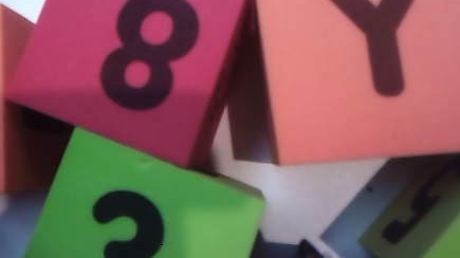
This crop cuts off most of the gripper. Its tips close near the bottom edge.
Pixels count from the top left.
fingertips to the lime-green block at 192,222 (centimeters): 2
